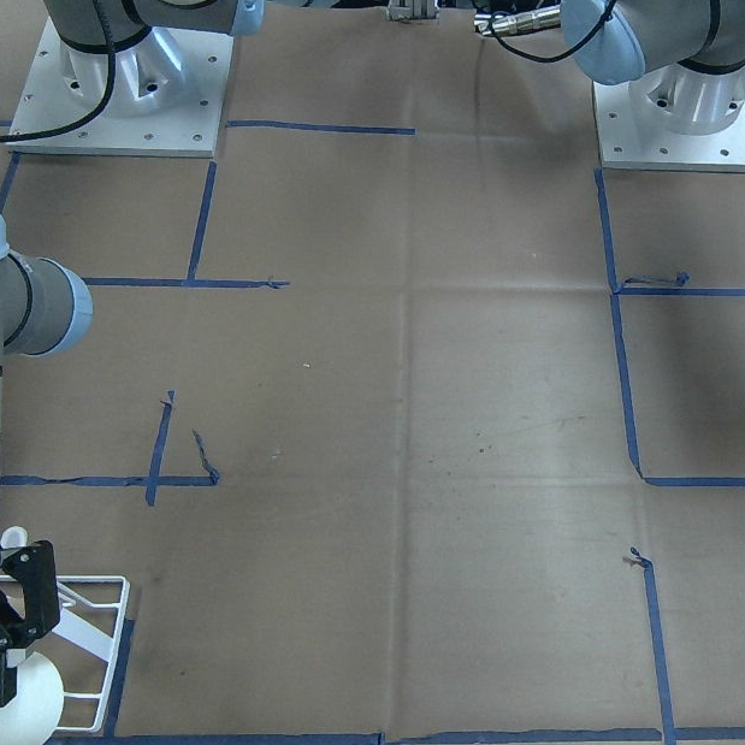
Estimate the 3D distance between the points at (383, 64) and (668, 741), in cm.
89.8
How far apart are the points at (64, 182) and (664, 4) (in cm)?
73.6
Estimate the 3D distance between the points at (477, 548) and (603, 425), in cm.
19.2
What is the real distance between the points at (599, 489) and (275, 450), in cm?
33.7
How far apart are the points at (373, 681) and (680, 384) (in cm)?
44.8
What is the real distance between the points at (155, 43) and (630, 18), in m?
0.577
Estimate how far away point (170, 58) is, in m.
1.064
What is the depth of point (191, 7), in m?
0.896
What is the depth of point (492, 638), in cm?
78.0
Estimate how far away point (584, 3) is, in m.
0.899
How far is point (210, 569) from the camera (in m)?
0.801
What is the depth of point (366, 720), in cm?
74.0
